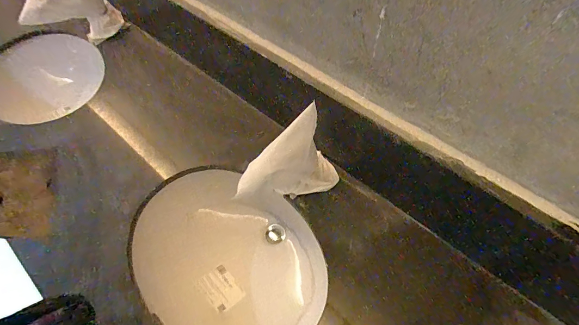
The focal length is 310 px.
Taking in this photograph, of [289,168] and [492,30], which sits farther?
[289,168]

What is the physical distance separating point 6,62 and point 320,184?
1.14 meters

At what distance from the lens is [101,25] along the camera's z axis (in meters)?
0.92

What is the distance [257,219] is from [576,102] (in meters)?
0.67

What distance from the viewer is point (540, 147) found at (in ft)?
1.24

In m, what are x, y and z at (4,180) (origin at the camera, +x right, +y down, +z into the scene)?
(-0.314, 0.020, 0.343)

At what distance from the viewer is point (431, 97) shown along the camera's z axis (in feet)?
1.43

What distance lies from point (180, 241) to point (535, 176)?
67.7 cm

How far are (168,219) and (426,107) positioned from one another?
22.96 inches

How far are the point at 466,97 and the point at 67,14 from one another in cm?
104.2

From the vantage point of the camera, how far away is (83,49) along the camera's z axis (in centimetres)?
99.4

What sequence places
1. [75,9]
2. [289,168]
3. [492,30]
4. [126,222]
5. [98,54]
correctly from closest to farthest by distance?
[492,30] < [289,168] < [126,222] < [75,9] < [98,54]

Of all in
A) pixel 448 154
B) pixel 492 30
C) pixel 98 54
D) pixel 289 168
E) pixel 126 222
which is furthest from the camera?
pixel 98 54

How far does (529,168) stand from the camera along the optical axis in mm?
402

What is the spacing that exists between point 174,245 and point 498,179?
0.65 metres

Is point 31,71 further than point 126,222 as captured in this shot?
Yes

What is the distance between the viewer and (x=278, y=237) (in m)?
0.82

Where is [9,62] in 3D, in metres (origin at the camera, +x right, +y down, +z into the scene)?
(-0.929, -0.333, 1.030)

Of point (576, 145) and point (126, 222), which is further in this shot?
point (126, 222)

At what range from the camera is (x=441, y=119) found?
1.470ft

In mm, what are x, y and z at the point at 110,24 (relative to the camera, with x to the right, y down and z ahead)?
(-527, -408, 916)

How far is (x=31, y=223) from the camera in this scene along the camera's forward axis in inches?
14.19

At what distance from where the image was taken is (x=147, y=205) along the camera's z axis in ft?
2.24
